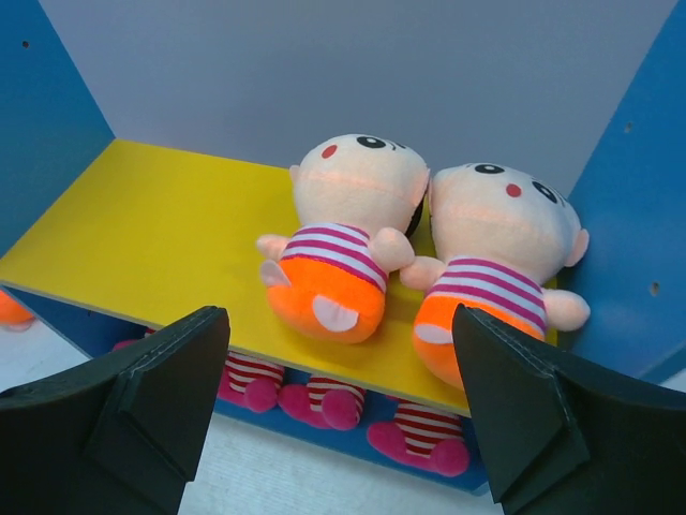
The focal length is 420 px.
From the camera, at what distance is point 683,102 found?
21.1 centimetres

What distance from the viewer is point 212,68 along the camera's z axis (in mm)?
555

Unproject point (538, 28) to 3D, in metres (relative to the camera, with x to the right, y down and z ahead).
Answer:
(0.194, -0.223, 0.409)

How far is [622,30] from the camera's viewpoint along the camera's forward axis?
1.281ft

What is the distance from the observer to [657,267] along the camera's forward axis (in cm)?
20.1

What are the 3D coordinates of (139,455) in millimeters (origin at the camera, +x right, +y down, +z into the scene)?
(-41, 41, 85)

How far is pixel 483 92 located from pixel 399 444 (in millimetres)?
409

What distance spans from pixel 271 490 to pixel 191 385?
0.471 metres

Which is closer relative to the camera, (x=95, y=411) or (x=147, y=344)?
(x=95, y=411)

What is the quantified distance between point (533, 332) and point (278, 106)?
1.480 feet

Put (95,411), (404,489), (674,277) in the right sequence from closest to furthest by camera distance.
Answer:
(95,411) < (674,277) < (404,489)

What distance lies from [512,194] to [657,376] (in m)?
0.138

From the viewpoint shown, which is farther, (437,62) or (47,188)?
(437,62)

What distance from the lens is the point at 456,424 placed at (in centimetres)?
47.7

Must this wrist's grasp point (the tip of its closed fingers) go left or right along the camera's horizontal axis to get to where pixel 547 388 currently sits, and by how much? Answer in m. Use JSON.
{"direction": "right", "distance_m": 0.042}

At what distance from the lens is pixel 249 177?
1.446ft

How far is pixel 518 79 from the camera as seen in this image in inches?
17.85

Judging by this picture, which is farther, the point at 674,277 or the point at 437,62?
the point at 437,62

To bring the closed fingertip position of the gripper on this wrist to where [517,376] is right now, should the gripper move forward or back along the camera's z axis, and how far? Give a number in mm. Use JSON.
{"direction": "back", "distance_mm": 55}

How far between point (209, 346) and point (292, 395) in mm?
415

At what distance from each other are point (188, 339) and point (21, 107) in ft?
1.282

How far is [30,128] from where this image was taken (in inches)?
15.11

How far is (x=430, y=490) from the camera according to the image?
0.503m

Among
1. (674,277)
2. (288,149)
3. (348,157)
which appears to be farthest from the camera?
(288,149)

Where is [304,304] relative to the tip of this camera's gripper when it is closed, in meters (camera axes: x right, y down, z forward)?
(-0.020, 0.013, 0.126)

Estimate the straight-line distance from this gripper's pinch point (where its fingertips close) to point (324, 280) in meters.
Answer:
0.125

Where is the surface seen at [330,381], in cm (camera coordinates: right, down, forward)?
(-1.2, 14.9, 50.3)
